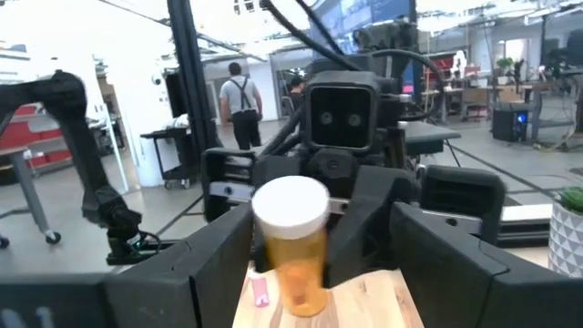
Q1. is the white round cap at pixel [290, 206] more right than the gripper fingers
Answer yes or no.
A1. No.

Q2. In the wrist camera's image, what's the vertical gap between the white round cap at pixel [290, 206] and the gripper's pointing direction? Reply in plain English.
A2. About 0.7 cm up.

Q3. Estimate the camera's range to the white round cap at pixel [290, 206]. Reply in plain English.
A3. I'd say 10.0 cm.

